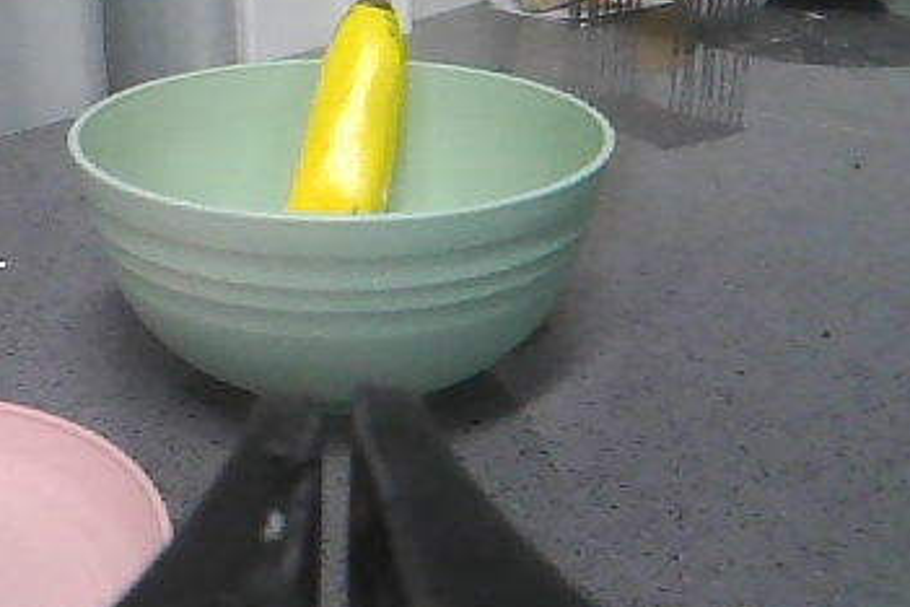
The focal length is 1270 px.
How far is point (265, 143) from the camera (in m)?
0.56
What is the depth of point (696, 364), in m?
0.51
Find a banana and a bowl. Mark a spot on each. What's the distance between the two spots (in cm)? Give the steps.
Banana: pixel (348, 151), depth: about 51.8 cm
Bowl: pixel (315, 307), depth: about 38.8 cm
Offset in the image plane: about 5.2 cm
Depth offset = 51.8 - 38.8 = 13.0 cm
Distance = sqrt(offset in the image plane^2 + depth offset^2) = sqrt(5.2^2 + 13.0^2) = 14.0 cm
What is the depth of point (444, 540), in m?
0.08
